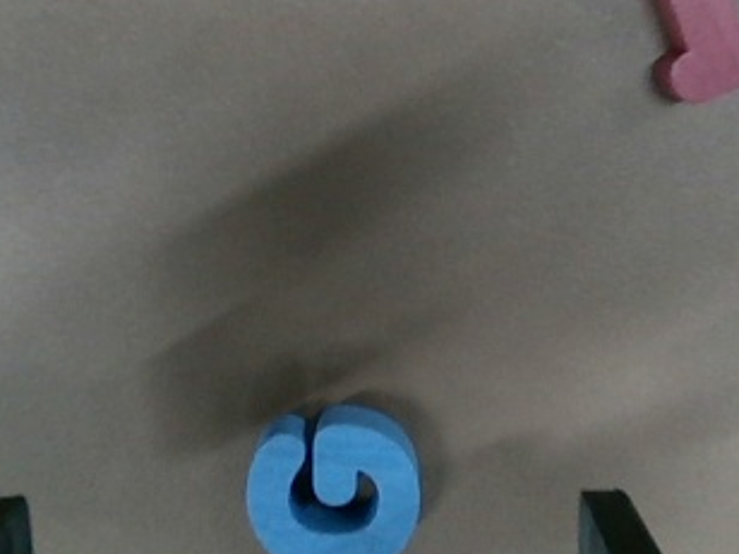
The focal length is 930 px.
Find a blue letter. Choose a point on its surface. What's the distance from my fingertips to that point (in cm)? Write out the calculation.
Where the fingertips would meet: at (309, 507), depth ≈ 16.4 cm
Blue letter: at (334, 490), depth ≈ 17.0 cm
Forward = object depth - fingertip depth = 17.0 - 16.4 = 0.6 cm
Right of the fingertips ≈ 0.4 cm
Down from the fingertips ≈ -0.1 cm
Distance = √(forward² + right² + down²) = √(0.6² + 0.4² + (-0.1)²) = 0.7 cm
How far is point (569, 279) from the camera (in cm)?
16.4
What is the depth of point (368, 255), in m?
0.165
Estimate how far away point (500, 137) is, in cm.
15.8
